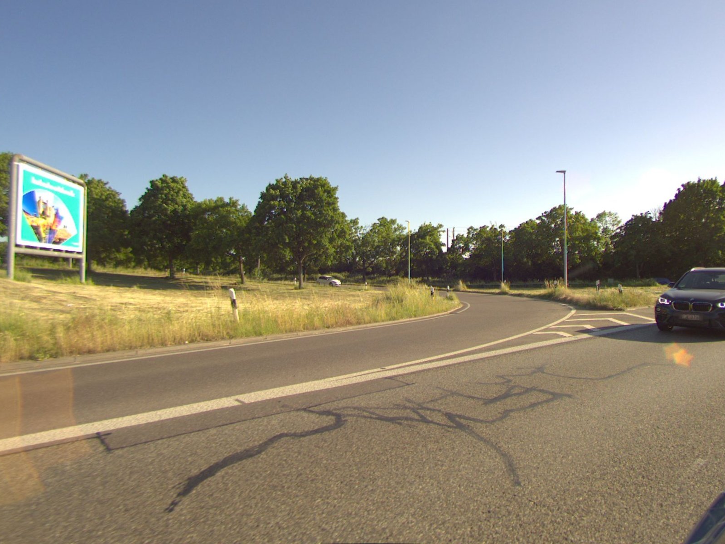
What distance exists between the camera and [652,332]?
10236mm

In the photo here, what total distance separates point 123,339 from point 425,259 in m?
72.3

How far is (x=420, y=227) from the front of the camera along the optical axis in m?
77.8

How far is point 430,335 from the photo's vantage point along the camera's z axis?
34.3 ft

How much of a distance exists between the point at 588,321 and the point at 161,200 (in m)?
63.3

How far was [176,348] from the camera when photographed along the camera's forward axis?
9.00 meters

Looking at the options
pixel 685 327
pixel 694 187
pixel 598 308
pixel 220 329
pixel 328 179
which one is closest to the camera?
pixel 220 329

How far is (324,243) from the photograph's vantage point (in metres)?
54.0

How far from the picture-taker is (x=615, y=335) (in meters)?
9.84

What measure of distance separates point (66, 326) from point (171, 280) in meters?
56.6

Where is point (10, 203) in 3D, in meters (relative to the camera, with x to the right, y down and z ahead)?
(-21.86, -4.12, 28.51)

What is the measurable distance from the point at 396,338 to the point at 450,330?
73.5 inches

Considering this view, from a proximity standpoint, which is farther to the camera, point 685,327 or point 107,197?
point 107,197

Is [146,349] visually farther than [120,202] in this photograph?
No

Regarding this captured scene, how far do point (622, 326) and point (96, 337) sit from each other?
39.5ft

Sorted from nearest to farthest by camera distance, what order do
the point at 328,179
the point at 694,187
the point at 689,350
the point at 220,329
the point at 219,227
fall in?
1. the point at 689,350
2. the point at 220,329
3. the point at 328,179
4. the point at 219,227
5. the point at 694,187

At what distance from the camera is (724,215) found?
66.9 meters

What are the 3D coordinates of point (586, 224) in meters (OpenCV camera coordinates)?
(38.76, -7.93, 76.56)

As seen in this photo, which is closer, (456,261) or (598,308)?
(598,308)

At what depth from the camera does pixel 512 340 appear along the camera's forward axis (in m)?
9.21

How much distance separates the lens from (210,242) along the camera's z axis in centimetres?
5685

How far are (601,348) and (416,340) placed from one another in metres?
3.59

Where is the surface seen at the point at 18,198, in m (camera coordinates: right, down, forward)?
(-21.79, -4.50, 29.14)
